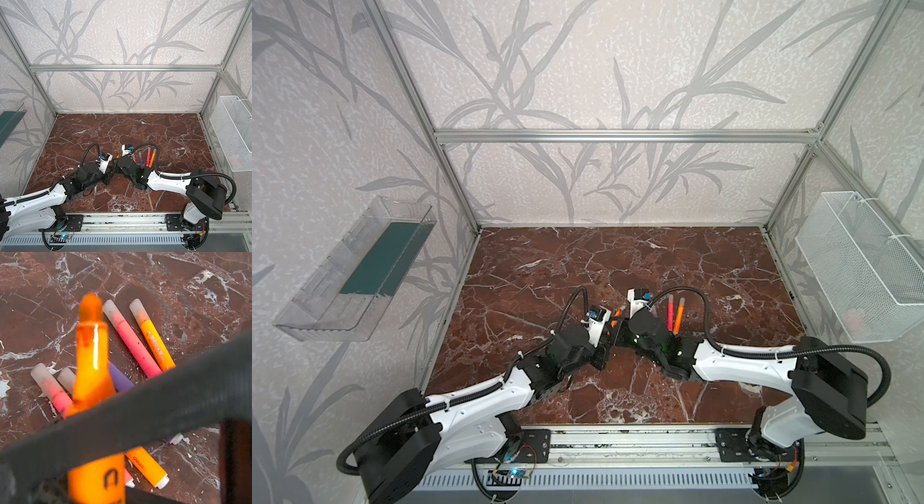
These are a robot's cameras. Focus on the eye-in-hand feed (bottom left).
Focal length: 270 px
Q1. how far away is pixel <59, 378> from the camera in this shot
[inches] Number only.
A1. 10.1

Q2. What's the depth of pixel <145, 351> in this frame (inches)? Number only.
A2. 12.1

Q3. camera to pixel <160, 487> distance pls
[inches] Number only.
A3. 9.0

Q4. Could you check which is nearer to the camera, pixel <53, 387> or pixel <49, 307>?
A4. pixel <53, 387>

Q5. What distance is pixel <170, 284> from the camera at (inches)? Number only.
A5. 17.0

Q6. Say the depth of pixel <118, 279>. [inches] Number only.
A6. 15.6

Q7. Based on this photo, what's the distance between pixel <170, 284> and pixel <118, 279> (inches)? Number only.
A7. 3.3

